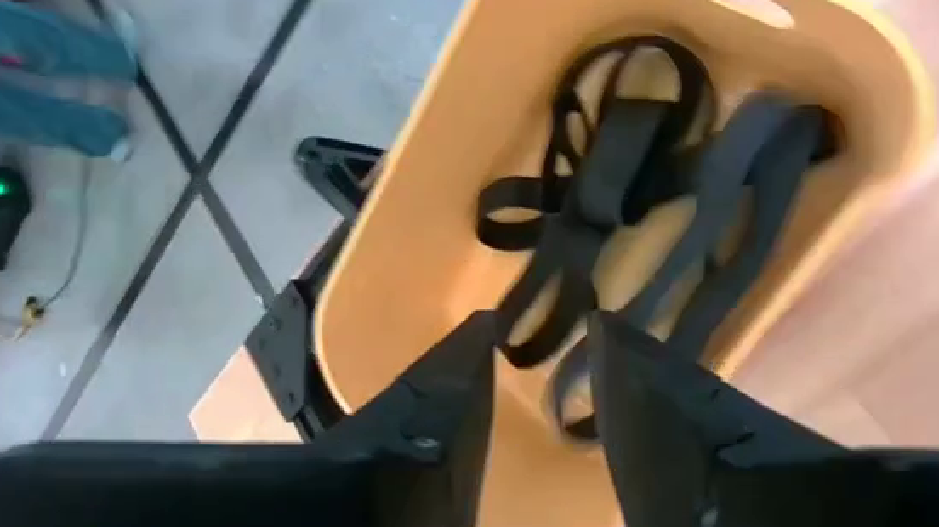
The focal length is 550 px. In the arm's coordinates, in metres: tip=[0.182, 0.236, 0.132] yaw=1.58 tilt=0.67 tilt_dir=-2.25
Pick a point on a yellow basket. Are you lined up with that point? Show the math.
Yellow basket: at (460, 182)
Where the gripper would land if lowered vertically: (668, 307)
Error right in the image: about -0.084 m
Error up in the image: about 0.050 m
Image right, in the arm's axes = (cos(yaw), sin(yaw)) = (cos(1.58), sin(1.58)) = (-0.009, 1.000)
Image up, in the arm's axes = (-sin(yaw), cos(yaw)) = (-1.000, -0.009)
Move = error right * image right + error up * image up = -0.084 * (-0.009, 1.000) + 0.050 * (-1.000, -0.009) = (-0.049, -0.084) m
New position = tip + move = (0.182, 0.236) + (-0.049, -0.084) = (0.133, 0.152) m
Length of the move = sqrt((-0.049)^2 + (-0.084)^2) = 0.097 m
Lined up (within 0.02 m)? 0.097 >= 0.02, so no
